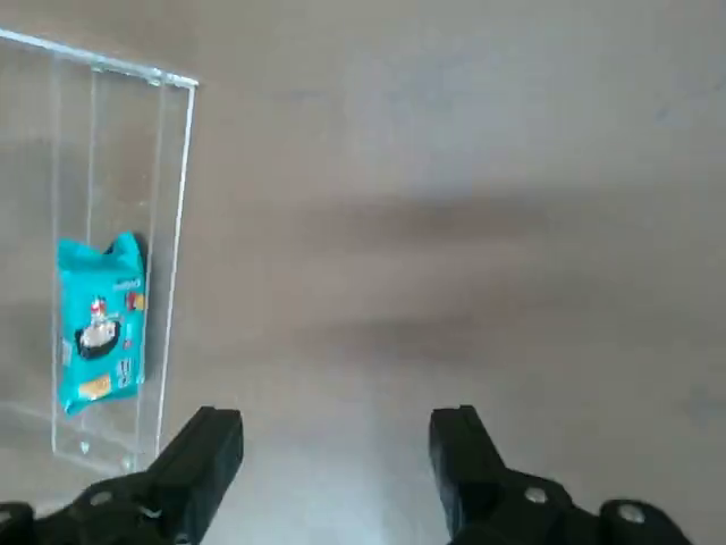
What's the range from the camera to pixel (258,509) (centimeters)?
36.8

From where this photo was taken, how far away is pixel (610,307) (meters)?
0.271

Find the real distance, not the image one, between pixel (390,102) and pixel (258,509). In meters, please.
0.335

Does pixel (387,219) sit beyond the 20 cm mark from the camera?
yes

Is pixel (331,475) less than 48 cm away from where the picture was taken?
yes

